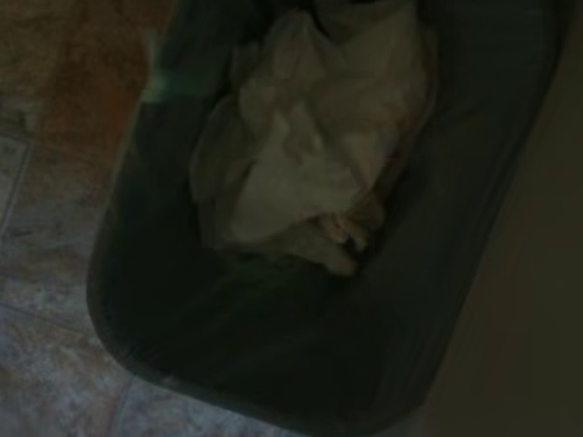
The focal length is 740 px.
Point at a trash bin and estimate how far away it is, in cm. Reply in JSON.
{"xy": [293, 346], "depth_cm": 62.4}
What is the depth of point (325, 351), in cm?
62.7
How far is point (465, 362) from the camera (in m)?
0.511
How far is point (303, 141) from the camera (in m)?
0.678
